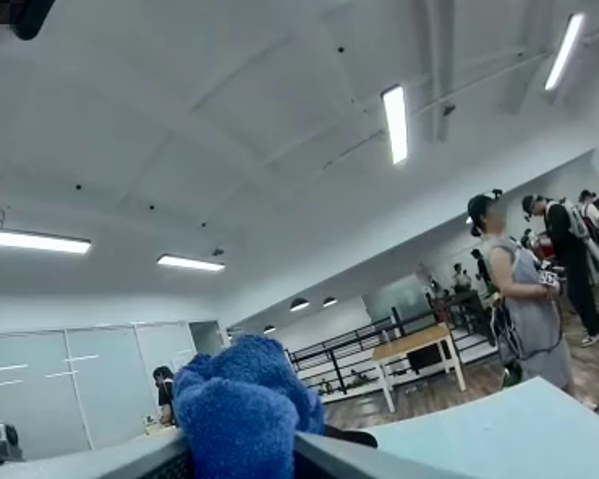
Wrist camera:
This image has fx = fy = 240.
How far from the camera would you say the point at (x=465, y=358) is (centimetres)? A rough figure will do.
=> The point at (x=465, y=358) sits about 319 cm away.
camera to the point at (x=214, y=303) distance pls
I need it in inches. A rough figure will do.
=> Depth: 188 in.
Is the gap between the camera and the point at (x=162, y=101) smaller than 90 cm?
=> no
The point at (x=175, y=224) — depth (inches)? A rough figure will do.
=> 137 in or so.
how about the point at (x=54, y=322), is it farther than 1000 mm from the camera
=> yes
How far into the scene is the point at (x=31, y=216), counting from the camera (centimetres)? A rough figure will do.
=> The depth is 195 cm.
